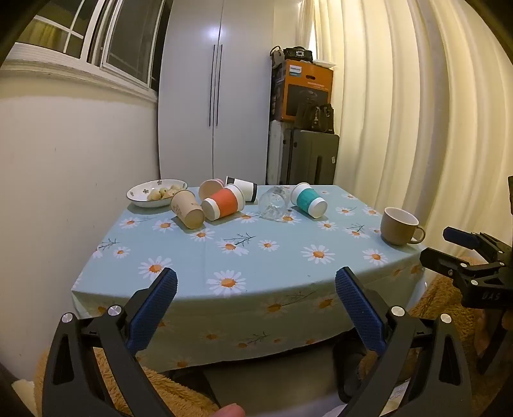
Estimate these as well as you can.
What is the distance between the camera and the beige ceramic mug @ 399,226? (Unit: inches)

14.7 inches

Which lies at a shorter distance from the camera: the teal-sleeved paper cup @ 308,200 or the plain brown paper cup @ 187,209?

the plain brown paper cup

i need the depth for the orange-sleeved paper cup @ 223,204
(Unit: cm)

46.6 centimetres

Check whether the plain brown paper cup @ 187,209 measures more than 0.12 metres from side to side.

no

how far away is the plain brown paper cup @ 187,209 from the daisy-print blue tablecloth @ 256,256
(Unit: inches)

7.4 inches

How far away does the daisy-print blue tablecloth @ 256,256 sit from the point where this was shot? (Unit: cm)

36.5 centimetres

